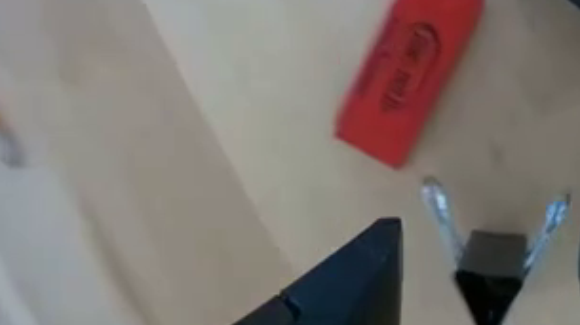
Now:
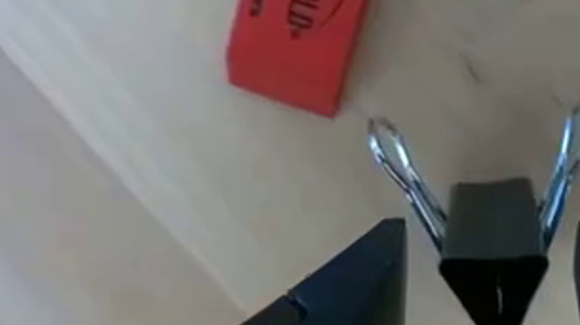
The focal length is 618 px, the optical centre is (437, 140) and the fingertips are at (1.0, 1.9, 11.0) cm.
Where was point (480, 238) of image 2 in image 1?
[483, 263]
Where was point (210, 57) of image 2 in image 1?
[324, 116]
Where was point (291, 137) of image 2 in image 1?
[369, 179]
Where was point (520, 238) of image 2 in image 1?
[510, 267]
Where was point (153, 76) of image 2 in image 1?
[282, 122]
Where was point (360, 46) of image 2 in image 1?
[427, 125]
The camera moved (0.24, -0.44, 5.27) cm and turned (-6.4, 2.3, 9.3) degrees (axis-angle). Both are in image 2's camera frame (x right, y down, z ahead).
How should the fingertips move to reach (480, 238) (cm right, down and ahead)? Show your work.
Same point in image 1: (483, 263)
Lens distortion: small
With the camera's turn undone = (483, 263) rotated by (6.4, -2.3, -9.3) degrees = (471, 186)
Parallax in y = 186 - 238 = -52 px
Pixels from centre = 186 - 140 = 46 px
Depth = (focal length * move down - pixels from centre * move ahead) / parallax = (618 * (-0.44) - 46 * 5.27) / (-52) = (-271.92 - 242.42) / (-52) = -514.34 / (-52) = 9.9 cm
Right of the camera = (x - centre x) * depth / focal length = (480 - 437) * 9.9 / 618 = 0.7 cm
Down from the camera = (y - centre y) * depth / focal length = (238 - 140) * 9.9 / 618 = 1.6 cm
Offset = (right, down, depth) - fingertips = (0.7, 1.6, 9.9) - (1.0, 1.9, 11.0) = (-0.3, -0.3, -1.1) cm
Between the fingers? yes
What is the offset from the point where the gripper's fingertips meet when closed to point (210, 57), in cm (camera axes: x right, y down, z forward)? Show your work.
Same point in image 1: (324, 116)
Lens distortion: small
With the camera's turn undone = (324, 116) rotated by (6.4, -2.3, -9.3) degrees = (289, 67)
Parallax in x = 289 - 210 = 79 px
Pixels from centre = 289 - 437 = -148 px
Depth = (focal length * move right - pixels from centre * move ahead) / parallax = (618 * 0.24 - (-148) * 5.27) / 79 = (148.32 - (-779.96)) / 79 = 928.28 / 79 = 11.8 cm
Right of the camera = (x - centre x) * depth / focal length = (210 - 437) * 11.8 / 618 = -4.3 cm
Down from the camera = (y - centre y) * depth / focal length = (57 - 140) * 11.8 / 618 = -1.6 cm
Offset = (right, down, depth) - fingertips = (-4.3, -1.6, 11.8) - (1.0, 1.9, 11.0) = (-5.3, -3.5, 0.8) cm
Between the fingers? no
